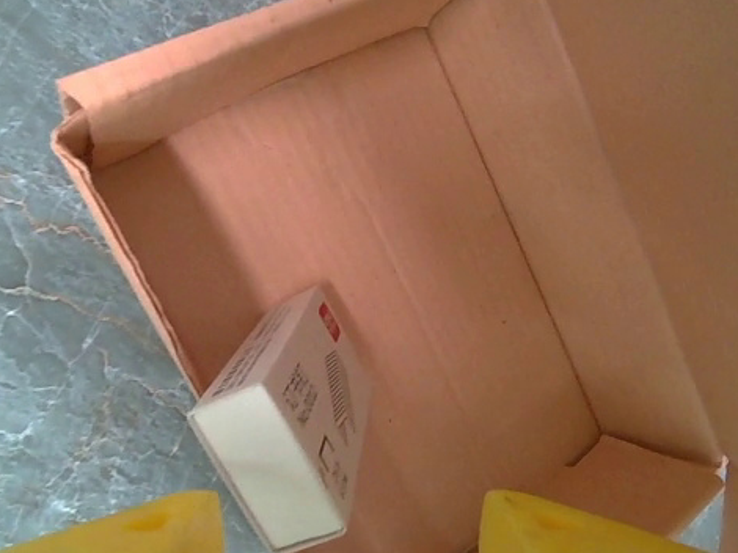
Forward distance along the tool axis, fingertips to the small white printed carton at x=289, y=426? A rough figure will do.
1 cm ahead.
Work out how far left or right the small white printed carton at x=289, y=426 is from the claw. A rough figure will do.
It comes to 1 cm to the left.
